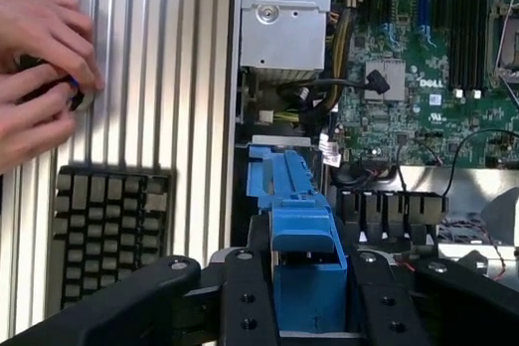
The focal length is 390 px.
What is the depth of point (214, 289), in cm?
10.1
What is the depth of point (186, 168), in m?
0.461
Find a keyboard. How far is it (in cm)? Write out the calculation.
Location: (107, 226)
Endpoints: (53, 235), (165, 241)
Size in pixels = √((165 − 53)² + (241 − 235)²) = 112 px
Physical size ≈ 12.4 cm
Distance from the camera = focal length × physical size ÷ size in pixels = 390 × 12.4 ÷ 112 = 43.2 cm
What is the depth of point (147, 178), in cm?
43.8
